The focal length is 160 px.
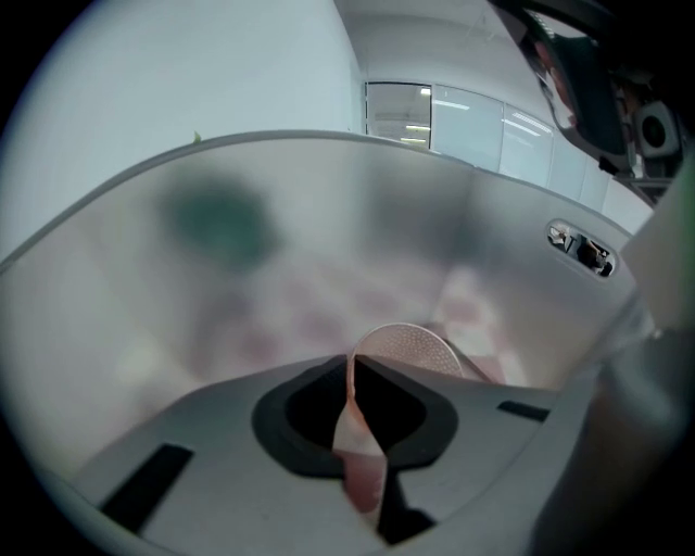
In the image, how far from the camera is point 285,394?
0.183 ft

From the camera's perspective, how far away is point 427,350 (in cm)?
12.5

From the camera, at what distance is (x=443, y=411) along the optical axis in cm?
4.3

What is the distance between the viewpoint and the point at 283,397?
2.10 inches

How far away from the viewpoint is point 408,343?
126mm

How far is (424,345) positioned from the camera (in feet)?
0.412

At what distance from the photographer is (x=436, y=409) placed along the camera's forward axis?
4.5 centimetres

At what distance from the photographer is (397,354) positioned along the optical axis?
0.126 m

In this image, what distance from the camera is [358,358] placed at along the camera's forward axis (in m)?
0.093
